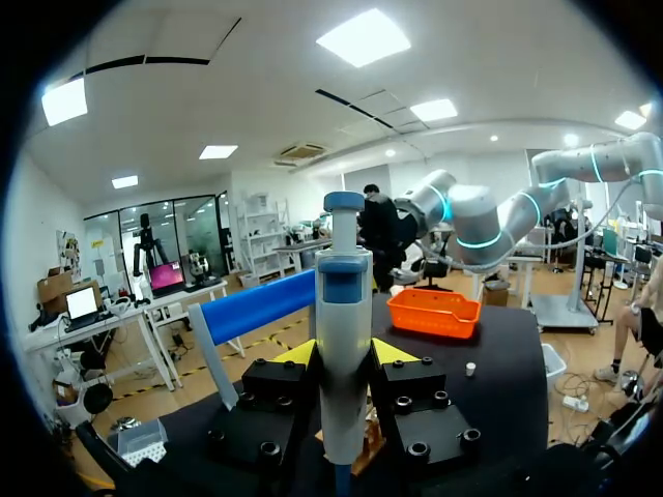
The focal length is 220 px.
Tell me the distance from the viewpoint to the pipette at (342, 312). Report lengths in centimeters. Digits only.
8
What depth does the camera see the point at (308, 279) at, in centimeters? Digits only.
46
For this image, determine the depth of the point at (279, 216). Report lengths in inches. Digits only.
206
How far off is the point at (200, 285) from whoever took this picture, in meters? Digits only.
1.61
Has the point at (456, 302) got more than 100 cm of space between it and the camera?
no
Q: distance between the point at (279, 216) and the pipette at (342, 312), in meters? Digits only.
5.47
